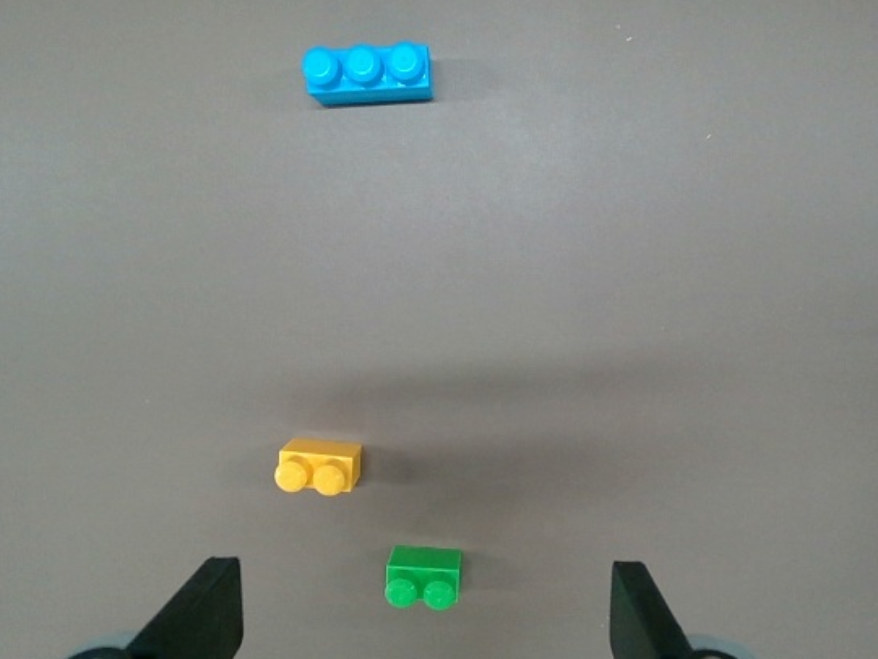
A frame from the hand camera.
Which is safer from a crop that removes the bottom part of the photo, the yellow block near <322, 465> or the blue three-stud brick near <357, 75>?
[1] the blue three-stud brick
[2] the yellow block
[1] the blue three-stud brick

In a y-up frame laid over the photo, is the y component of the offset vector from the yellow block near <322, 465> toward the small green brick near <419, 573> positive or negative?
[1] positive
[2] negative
[2] negative

